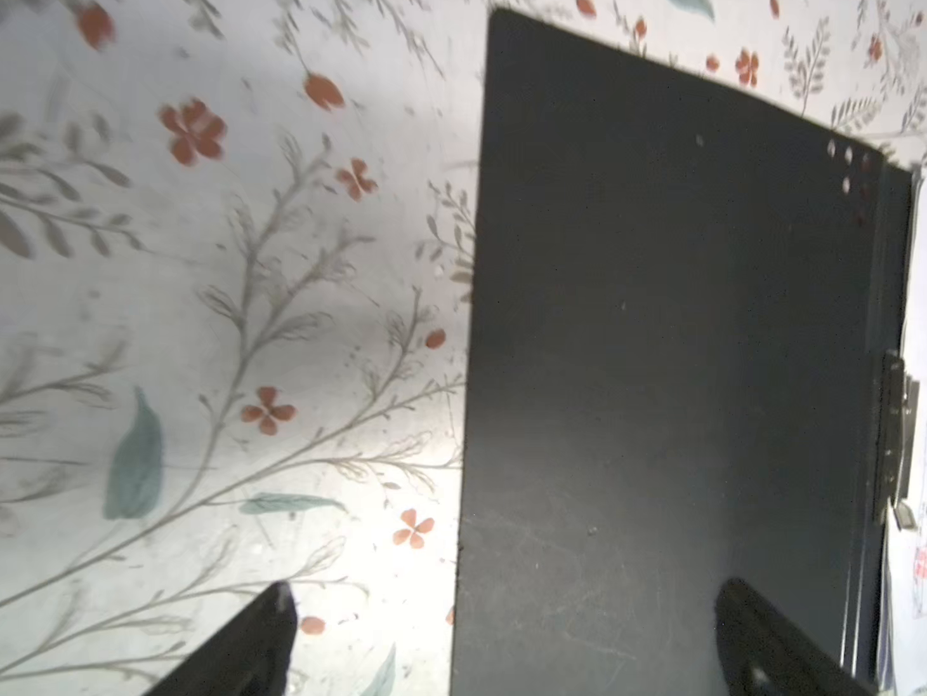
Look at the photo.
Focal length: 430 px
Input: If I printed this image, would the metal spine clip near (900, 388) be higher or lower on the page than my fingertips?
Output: The metal spine clip near (900, 388) is higher in the image.
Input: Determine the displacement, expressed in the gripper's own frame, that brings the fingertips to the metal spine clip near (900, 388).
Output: Move the gripper 24.4 cm to the right, 4.3 cm down and 16.2 cm forward.
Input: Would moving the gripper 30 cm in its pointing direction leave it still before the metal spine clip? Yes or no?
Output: No.
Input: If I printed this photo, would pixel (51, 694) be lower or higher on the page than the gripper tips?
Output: In the photo, pixel (51, 694) appears lower than the gripper tips.
